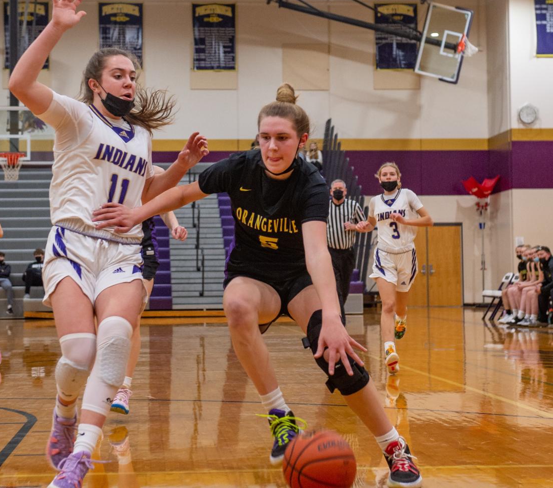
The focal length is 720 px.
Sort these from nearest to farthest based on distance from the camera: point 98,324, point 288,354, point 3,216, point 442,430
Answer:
point 98,324 < point 442,430 < point 288,354 < point 3,216

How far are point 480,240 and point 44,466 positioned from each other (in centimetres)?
1825

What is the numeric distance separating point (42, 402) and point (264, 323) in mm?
2350

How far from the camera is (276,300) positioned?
3481 millimetres

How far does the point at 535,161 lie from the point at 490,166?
1623 mm

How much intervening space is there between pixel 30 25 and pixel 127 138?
61.7ft

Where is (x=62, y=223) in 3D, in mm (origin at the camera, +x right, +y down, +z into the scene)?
(-932, -91, 3145)

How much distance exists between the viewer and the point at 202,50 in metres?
20.2

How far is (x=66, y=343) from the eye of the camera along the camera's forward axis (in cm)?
292

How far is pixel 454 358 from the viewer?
777 centimetres

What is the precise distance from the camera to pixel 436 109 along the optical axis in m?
20.4

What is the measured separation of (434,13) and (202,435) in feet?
56.1

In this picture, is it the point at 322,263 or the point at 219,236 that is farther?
the point at 219,236

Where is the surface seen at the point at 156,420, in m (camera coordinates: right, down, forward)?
(-0.75, 1.10, 4.50)

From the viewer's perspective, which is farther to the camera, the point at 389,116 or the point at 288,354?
the point at 389,116

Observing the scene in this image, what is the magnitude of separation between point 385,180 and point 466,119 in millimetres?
14335

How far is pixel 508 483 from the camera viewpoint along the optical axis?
3074 mm

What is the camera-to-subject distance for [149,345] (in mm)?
9174

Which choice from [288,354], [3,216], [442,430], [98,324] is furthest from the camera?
[3,216]

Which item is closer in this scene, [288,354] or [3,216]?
[288,354]

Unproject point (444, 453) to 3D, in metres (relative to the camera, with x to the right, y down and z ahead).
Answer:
(0.84, 1.05, 3.62)

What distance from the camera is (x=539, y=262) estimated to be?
1299cm

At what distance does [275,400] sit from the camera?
136 inches
